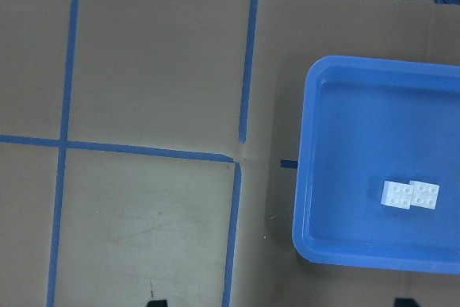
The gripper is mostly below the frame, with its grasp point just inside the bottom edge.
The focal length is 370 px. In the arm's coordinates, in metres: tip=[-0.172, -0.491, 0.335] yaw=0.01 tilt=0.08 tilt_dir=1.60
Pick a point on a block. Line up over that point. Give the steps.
Block: at (397, 193)
Spot straight below the gripper: (264, 206)
Error right in the picture ≈ 0.175 m
Error up in the picture ≈ 0.017 m
Picture right, in the arm's axes = (cos(yaw), sin(yaw)) = (cos(0.01), sin(0.01)) = (1.000, 0.010)
Picture up, in the arm's axes = (-sin(yaw), cos(yaw)) = (-0.010, 1.000)
Move = error right · picture right + error up · picture up = 0.175 · (1.000, 0.010) + 0.017 · (-0.010, 1.000) = (0.175, 0.019) m
New position = tip + move = (-0.172, -0.491) + (0.175, 0.019) = (0.003, -0.472) m
Distance to move = √(0.175² + 0.019²) = 0.176 m
Lined up before moving (within 0.02 m)? 0.176 ≥ 0.02, so no
